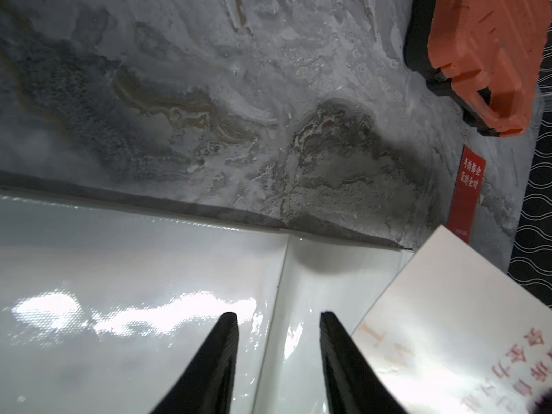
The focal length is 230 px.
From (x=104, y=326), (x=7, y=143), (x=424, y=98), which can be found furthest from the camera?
(x=424, y=98)

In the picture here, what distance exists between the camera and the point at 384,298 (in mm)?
120

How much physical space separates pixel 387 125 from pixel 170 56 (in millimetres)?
217

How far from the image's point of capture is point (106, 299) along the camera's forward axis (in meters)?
0.128

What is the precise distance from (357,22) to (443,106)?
19.0 cm

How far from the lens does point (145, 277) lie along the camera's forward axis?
13.5 cm

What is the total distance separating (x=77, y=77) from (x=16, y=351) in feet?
0.409

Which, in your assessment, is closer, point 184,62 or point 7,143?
point 7,143

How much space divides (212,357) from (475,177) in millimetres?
500

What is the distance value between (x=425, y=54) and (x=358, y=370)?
27.8cm

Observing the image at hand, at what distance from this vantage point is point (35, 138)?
0.111 metres

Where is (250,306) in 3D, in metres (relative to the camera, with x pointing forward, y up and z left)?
(0.174, -0.068, 0.018)

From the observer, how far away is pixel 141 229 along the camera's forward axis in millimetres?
131

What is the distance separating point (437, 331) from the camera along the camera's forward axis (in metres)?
0.119

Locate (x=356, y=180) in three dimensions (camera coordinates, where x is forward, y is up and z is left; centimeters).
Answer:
(23.5, 2.6, -8.3)

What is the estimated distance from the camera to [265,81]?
0.166 metres

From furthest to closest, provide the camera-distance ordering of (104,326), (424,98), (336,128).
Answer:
(424,98) > (336,128) > (104,326)

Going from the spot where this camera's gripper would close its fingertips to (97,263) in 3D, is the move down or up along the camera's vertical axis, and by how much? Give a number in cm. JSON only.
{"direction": "up", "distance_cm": 1.9}

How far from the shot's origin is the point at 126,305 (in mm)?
133

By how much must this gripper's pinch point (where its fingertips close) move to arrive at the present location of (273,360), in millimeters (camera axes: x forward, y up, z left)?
(87, -65, 5)

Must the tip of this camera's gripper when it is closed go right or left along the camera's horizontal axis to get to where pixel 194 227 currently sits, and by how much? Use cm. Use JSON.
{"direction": "left", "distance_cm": 5.3}

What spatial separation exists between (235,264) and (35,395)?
0.110 metres

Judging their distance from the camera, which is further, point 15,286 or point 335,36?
point 335,36

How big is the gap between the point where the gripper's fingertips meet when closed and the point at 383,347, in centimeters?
6.4

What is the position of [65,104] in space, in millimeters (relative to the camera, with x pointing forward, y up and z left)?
(114, 47, 103)

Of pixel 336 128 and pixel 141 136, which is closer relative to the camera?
pixel 141 136

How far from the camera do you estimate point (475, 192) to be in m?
0.403
